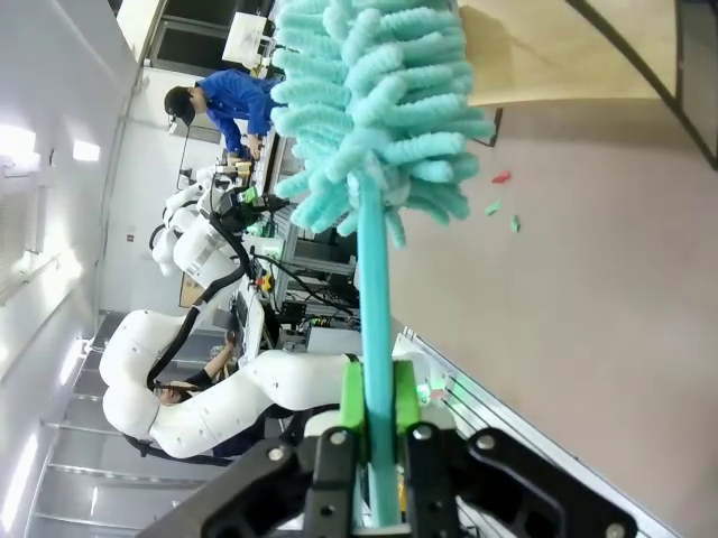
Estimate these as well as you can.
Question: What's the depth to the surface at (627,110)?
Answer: roughly 39.9 cm

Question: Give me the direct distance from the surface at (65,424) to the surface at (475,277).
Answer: roughly 392.9 cm

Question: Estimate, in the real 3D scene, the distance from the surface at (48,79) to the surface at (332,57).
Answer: roughly 332.3 cm

